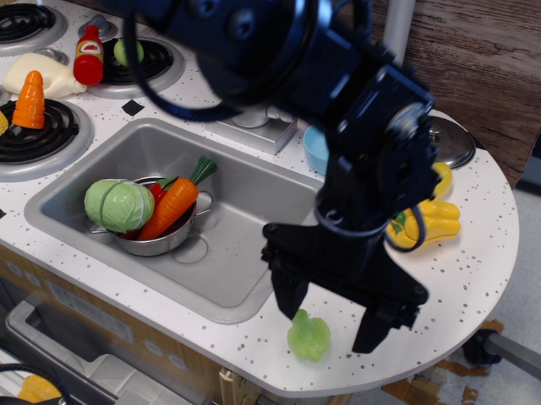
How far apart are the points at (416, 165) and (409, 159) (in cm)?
0.8
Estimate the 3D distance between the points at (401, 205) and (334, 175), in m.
0.035
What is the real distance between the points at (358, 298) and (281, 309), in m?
0.058
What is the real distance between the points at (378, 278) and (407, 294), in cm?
1.8
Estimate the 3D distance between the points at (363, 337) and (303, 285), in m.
0.057
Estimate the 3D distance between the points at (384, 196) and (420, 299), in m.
0.081
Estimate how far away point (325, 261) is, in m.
0.287
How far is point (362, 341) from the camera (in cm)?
31.4
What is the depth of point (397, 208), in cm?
24.4
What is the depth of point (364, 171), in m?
0.232
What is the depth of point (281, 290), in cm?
32.2
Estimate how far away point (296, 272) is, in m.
0.315
